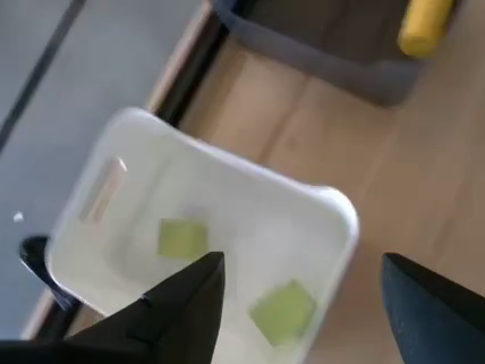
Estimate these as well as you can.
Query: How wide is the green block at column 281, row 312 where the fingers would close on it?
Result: It's about 0.038 metres across.
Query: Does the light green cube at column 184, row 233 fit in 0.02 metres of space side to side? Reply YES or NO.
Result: NO
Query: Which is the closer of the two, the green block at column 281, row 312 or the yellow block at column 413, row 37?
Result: The green block.
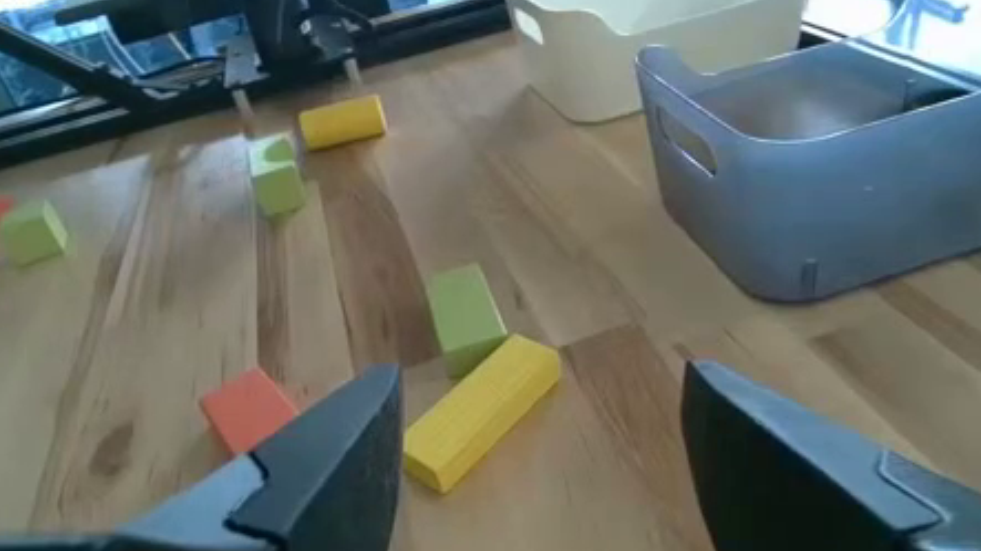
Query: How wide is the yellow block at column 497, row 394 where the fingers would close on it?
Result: It's about 0.026 metres across.
